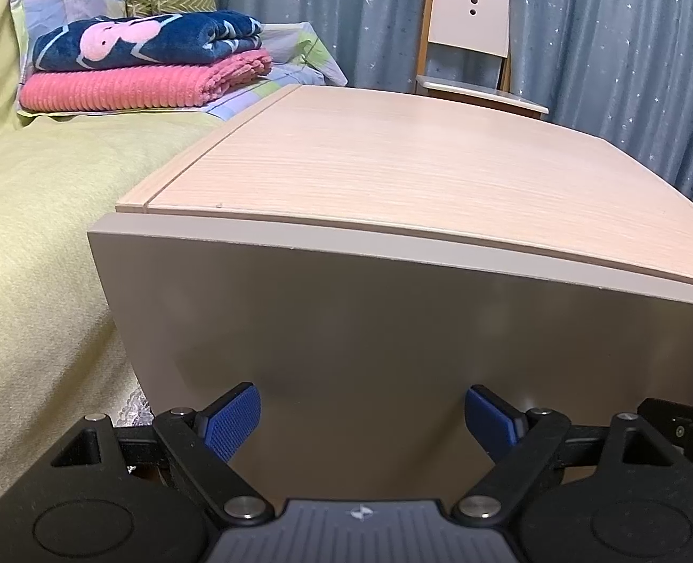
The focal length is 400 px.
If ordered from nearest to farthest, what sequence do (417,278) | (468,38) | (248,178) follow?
(417,278) → (248,178) → (468,38)

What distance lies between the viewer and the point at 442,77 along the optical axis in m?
1.369

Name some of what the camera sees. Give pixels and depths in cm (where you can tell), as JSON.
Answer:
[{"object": "folded navy blanket", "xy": [150, 46], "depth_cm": 56.1}, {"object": "folded pink blanket", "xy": [134, 88], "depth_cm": 58.0}, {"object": "bed", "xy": [17, 243]}, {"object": "pale chair", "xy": [470, 40], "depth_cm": 123.6}]

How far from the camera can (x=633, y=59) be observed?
112.8 cm

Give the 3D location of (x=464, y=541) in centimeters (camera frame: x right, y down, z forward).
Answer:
(1.7, 3.9, 4.9)

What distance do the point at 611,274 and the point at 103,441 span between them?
0.158 metres

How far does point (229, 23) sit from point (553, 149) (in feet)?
2.269

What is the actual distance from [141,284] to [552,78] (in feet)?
5.643

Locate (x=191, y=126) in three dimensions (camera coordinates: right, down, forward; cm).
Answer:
(-23.1, -23.0, 52.9)

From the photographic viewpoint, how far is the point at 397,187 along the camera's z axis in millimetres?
149

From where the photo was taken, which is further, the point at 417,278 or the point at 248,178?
the point at 248,178

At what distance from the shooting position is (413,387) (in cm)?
13.4

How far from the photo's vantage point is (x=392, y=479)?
0.544 ft

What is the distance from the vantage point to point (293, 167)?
161mm

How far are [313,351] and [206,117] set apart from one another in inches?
22.92

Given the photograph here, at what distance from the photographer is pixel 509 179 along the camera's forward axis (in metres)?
0.176

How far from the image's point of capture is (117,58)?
571 mm

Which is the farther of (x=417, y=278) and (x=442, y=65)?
(x=442, y=65)
